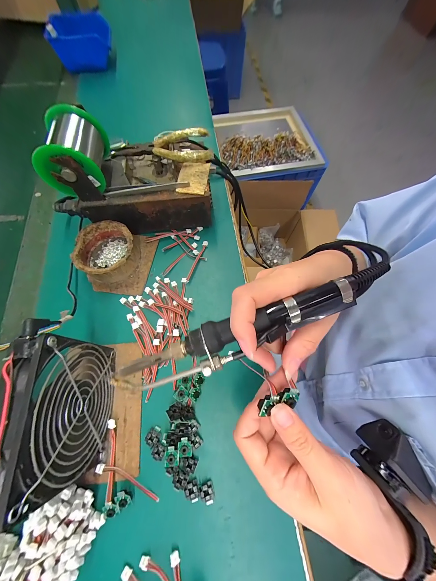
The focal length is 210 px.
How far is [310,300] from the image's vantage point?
0.144 meters

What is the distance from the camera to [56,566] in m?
0.176

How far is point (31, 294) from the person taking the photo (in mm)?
303

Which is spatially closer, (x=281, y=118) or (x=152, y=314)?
(x=152, y=314)

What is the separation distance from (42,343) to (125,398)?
129 millimetres

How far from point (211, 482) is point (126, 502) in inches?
3.41

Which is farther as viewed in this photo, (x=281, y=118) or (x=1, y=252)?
(x=281, y=118)

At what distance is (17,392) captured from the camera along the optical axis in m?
0.152

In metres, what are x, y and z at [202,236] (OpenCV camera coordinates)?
(-0.026, -0.087, 0.340)

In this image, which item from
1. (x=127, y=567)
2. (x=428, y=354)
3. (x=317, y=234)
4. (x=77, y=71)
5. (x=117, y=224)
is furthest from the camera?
(x=317, y=234)

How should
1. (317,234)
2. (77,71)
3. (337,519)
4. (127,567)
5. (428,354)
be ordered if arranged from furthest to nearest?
1. (317,234)
2. (77,71)
3. (127,567)
4. (428,354)
5. (337,519)

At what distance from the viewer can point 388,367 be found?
0.651 ft

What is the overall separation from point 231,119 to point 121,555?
4.553ft

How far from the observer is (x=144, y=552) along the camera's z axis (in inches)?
8.10

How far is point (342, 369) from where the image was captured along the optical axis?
25.6 cm

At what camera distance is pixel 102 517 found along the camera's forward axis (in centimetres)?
20.7

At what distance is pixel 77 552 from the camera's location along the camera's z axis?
185mm

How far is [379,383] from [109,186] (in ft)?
1.331

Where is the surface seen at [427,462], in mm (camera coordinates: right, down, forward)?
(171, 141, 171)

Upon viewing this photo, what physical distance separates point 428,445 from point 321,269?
16.4cm

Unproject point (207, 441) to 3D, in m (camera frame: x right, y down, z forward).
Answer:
(-0.012, 0.170, 0.236)

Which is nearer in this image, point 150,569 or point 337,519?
point 337,519

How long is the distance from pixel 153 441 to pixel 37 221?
392 mm
